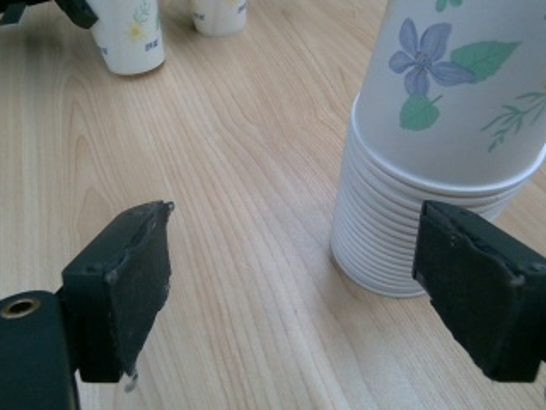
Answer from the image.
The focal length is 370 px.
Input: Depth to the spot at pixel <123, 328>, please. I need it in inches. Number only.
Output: 2.7
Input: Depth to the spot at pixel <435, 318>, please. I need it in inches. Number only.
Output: 7.8
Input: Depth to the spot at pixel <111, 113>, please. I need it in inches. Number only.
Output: 12.1
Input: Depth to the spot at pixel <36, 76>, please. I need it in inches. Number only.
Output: 13.5
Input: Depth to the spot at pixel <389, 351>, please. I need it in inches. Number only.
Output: 7.5
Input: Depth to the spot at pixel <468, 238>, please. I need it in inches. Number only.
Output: 3.1
